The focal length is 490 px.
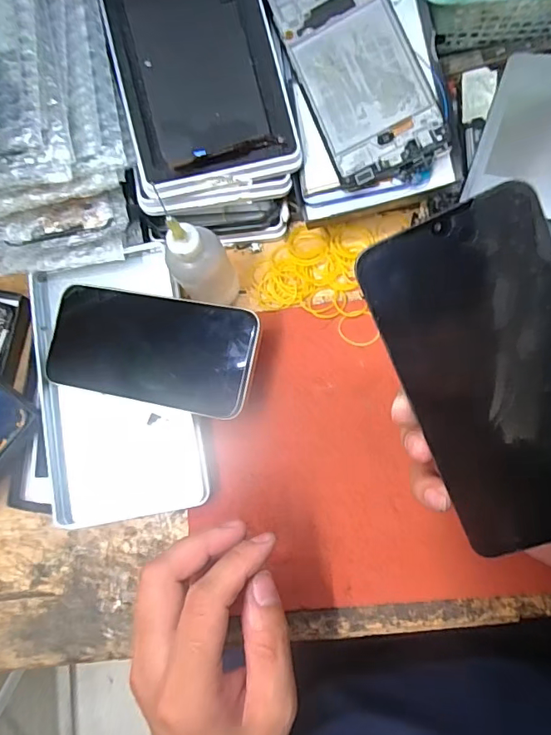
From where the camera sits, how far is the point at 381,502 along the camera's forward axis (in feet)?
1.050

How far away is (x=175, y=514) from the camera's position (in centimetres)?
33.9

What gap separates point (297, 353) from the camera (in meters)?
0.345

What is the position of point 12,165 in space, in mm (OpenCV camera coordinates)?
(-141, -108, 275)

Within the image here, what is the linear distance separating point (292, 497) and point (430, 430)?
138mm

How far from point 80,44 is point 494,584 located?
413 millimetres

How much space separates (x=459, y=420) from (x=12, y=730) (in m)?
1.175

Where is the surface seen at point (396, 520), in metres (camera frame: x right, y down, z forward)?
(0.081, 0.102, 0.316)

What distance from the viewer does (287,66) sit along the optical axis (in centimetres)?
33.1

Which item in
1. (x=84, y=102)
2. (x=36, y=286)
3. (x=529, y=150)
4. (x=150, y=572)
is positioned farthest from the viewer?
(x=36, y=286)

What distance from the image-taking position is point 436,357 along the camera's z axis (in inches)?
8.20

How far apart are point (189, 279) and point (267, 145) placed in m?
0.094

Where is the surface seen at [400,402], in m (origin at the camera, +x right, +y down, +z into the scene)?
(0.057, 0.016, 0.220)

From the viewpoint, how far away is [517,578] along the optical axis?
0.990 ft

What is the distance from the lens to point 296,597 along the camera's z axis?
310mm

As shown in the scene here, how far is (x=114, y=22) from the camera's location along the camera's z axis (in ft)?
1.032

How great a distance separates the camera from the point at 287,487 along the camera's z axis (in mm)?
329

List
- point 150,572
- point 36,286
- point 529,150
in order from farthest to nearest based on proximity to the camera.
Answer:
point 36,286, point 529,150, point 150,572

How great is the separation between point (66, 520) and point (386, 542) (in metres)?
0.212

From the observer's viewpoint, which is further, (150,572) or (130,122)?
(130,122)

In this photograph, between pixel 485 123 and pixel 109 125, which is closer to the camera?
pixel 109 125

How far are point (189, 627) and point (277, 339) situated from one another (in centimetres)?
19.4
